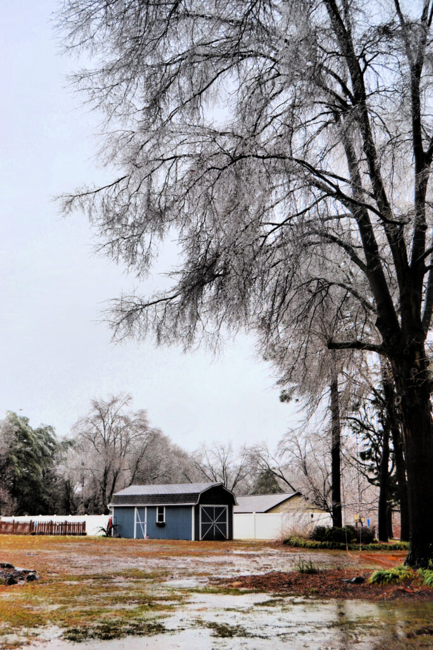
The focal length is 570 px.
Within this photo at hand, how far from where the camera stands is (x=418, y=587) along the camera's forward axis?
7422 millimetres

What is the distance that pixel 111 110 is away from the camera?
723 centimetres

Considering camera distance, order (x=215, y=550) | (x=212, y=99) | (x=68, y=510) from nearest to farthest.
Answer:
(x=212, y=99), (x=215, y=550), (x=68, y=510)

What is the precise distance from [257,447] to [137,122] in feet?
88.9

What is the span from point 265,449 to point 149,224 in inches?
1024

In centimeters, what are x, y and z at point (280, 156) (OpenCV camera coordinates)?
(72, -189, 642)

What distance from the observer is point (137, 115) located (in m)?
7.46

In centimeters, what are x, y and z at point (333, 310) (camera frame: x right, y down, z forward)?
(206, -25, 1004)

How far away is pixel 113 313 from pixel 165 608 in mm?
4109

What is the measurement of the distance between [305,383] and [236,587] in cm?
366

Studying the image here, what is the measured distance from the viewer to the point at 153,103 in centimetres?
673

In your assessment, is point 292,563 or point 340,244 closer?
point 340,244

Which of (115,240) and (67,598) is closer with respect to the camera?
(67,598)

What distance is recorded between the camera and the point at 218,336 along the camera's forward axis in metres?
8.41

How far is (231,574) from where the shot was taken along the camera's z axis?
1007cm

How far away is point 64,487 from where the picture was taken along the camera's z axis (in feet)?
162

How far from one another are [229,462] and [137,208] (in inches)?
2090

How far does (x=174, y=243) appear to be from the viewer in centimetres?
805

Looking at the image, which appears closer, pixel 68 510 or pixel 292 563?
pixel 292 563

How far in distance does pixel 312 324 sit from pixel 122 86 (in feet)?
15.3

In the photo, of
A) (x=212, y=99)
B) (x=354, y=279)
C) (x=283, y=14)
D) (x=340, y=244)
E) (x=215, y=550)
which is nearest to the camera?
(x=283, y=14)

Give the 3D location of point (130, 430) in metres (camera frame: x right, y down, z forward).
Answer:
(-6.93, 8.48, 46.00)

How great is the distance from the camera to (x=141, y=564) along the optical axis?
12.4 m
